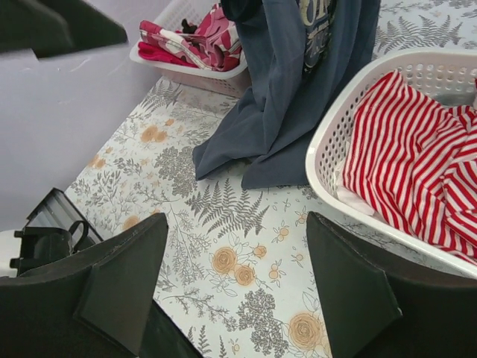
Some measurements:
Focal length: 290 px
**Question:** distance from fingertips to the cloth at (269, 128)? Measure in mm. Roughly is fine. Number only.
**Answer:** 270

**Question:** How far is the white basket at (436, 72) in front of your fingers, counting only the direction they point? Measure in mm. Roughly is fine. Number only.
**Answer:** 258

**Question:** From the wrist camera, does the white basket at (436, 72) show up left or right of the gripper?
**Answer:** right

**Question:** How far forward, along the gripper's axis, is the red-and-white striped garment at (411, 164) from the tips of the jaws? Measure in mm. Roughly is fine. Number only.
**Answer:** 155

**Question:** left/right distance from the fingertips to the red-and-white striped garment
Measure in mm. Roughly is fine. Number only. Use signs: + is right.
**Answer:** 204

